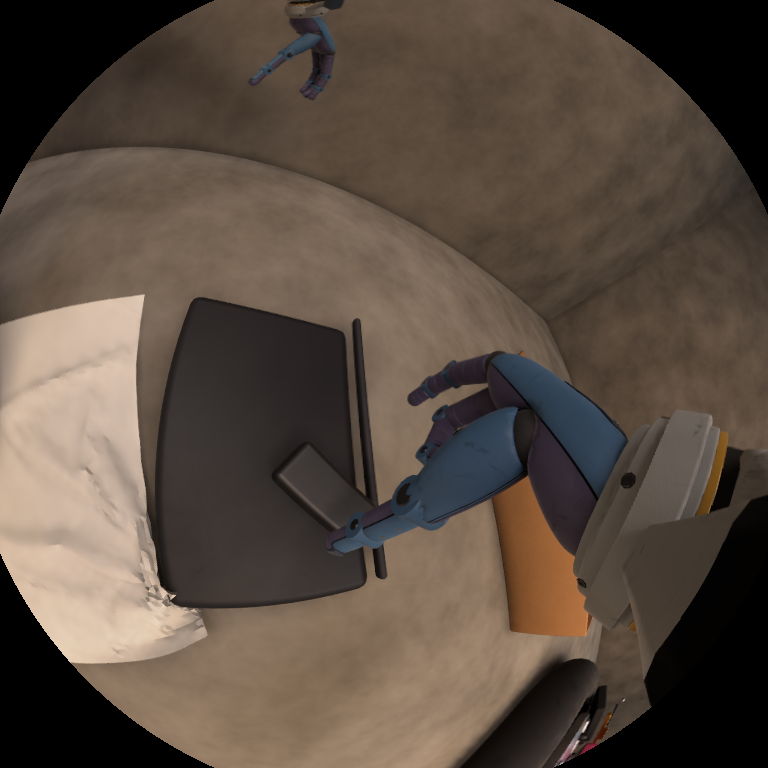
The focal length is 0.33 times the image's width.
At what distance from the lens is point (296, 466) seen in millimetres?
245

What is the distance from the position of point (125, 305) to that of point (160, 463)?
24.7cm

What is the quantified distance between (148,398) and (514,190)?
4.296 ft

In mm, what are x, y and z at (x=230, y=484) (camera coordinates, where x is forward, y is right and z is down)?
(223, -166, 108)

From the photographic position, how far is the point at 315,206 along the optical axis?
0.570m

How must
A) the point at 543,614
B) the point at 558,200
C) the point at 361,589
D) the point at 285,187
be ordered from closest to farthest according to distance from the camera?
the point at 361,589 → the point at 543,614 → the point at 285,187 → the point at 558,200

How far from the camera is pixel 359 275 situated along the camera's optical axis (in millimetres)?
549

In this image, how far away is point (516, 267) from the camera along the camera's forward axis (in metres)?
1.256

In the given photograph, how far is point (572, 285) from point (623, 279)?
635 mm

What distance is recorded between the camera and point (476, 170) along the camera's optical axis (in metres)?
0.672

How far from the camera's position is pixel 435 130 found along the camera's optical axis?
51.5cm

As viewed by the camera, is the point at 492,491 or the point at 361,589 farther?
the point at 361,589

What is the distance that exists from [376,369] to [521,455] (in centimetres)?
39.9

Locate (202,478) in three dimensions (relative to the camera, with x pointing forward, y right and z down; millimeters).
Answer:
(206, -192, 100)

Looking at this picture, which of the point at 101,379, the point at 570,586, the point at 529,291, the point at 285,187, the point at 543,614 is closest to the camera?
the point at 101,379

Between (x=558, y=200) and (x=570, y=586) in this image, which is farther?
(x=558, y=200)

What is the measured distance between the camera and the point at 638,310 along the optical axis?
1.264 meters

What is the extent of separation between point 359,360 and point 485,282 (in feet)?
3.528

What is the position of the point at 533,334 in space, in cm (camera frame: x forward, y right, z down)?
(139.5, 95.0, -31.5)

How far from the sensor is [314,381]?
1.111ft

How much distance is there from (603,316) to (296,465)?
245.7cm

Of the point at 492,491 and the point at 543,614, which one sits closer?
the point at 492,491

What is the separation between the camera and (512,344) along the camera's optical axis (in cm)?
101.5
